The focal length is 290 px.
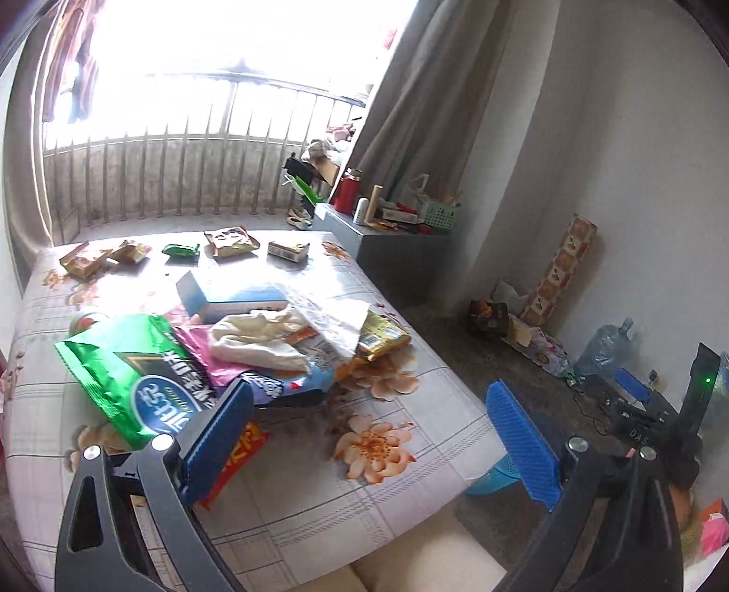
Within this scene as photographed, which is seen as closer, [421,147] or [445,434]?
[445,434]

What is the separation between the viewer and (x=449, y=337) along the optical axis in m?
1.332

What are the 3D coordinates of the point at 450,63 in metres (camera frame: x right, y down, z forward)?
(0.407, -1.117, 1.005)

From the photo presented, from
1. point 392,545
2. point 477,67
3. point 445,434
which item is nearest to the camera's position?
point 392,545

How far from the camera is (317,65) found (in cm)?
171.4

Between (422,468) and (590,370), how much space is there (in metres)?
1.476

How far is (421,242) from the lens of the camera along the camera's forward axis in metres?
1.215

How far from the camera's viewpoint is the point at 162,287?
0.378 metres

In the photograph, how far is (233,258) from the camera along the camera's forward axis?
506 mm

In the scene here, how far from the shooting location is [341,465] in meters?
0.242

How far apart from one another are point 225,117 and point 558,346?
8.436 feet

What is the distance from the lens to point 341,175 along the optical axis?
1179 millimetres

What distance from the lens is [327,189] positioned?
170.1 centimetres

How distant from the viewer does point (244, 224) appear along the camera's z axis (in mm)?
1828

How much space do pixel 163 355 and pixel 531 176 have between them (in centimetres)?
160.4

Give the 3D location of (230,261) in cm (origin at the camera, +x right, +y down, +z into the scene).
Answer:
(-25.0, -6.6, 49.6)

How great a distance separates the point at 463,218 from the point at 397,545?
1.442 metres

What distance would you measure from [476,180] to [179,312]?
4.599ft

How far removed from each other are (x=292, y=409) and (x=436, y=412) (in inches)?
6.79

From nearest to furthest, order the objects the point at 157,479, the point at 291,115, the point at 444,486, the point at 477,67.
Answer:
the point at 157,479 → the point at 444,486 → the point at 477,67 → the point at 291,115

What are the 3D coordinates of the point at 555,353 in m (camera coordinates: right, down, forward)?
(1.008, 0.297, 1.268)

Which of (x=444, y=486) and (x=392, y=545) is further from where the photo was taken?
(x=444, y=486)

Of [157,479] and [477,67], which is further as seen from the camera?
[477,67]
